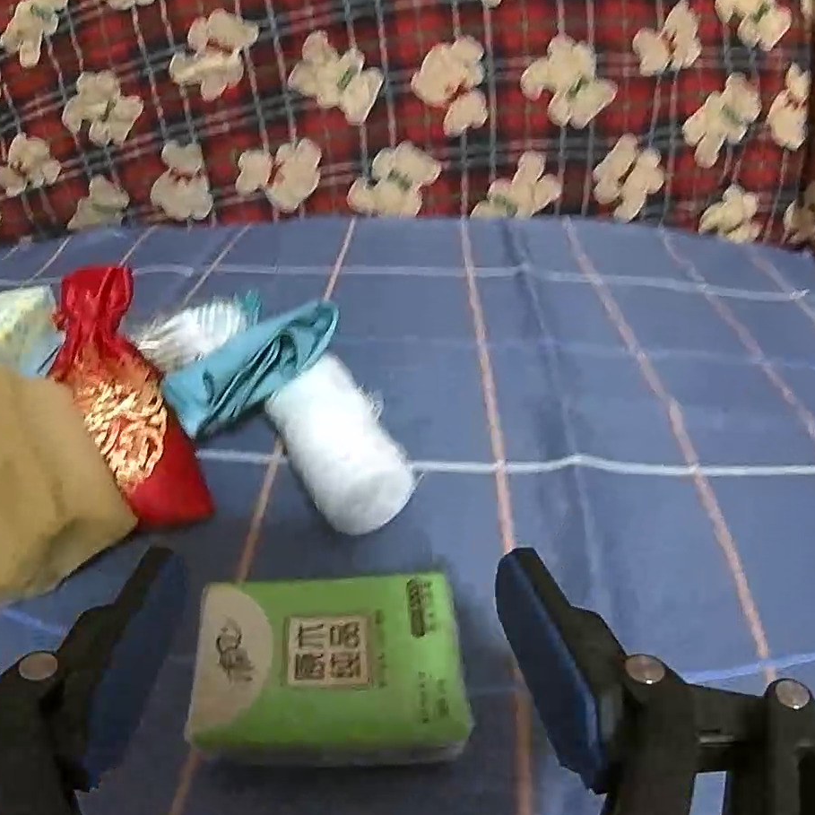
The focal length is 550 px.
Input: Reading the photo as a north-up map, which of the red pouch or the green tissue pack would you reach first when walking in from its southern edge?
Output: the green tissue pack
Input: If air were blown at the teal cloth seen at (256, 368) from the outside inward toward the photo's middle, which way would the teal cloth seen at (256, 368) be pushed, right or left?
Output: right
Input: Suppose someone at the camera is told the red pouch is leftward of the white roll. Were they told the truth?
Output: yes
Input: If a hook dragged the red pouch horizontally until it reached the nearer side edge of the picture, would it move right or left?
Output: left
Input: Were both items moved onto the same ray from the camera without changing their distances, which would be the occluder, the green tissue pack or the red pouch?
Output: the green tissue pack
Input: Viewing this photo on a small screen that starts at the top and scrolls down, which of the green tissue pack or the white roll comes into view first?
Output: the white roll
